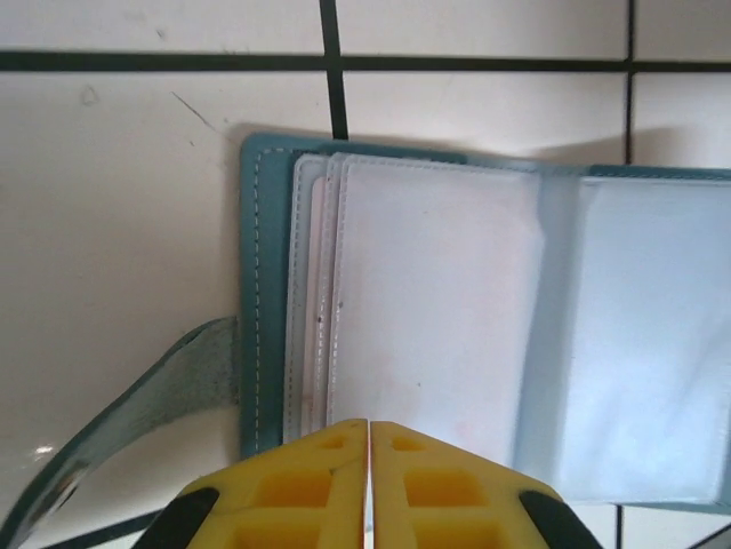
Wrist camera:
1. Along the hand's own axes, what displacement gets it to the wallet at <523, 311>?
right: 4.4 cm, up: 0.7 cm, forward: 4.1 cm
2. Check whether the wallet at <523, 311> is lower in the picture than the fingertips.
no
